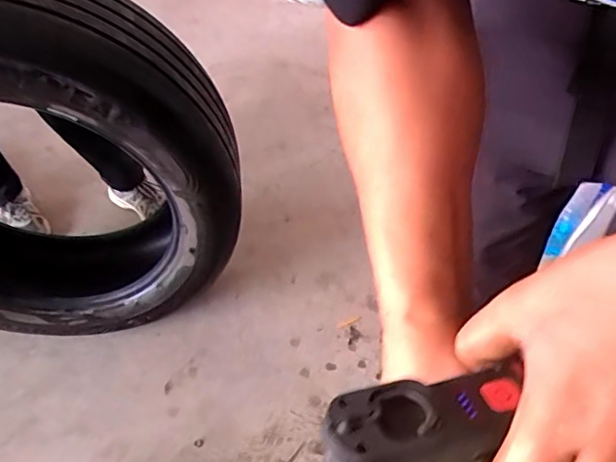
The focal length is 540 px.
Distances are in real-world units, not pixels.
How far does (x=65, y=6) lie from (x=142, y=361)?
0.703 m

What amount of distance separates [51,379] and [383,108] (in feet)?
3.447

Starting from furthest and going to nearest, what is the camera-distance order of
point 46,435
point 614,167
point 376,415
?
point 46,435 > point 614,167 > point 376,415

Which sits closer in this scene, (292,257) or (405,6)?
(405,6)

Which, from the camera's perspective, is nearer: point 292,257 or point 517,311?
point 517,311

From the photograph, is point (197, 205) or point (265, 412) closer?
point (197, 205)

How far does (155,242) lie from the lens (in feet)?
4.158

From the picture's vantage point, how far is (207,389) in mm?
1100

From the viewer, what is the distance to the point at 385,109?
32.6cm

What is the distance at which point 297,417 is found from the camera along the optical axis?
1.042 metres

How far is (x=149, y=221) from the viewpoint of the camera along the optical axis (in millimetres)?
1253

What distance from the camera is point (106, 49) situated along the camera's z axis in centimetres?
75.5

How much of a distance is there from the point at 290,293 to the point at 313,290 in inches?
2.15

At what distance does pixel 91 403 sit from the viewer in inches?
42.27

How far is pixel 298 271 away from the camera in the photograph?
1.301 metres

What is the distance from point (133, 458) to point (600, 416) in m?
0.991

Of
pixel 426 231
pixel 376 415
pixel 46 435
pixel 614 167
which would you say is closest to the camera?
pixel 376 415

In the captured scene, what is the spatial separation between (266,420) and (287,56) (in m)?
1.328

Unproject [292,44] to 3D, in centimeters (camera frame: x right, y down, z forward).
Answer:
(-5.6, -63.7, 198.8)

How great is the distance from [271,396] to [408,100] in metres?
0.874

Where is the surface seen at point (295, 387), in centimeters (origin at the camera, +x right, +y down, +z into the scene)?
(-2.7, 33.0, 108.8)

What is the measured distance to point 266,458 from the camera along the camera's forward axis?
3.236 ft

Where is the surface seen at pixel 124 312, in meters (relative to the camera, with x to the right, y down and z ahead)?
(-0.391, 0.174, 1.116)
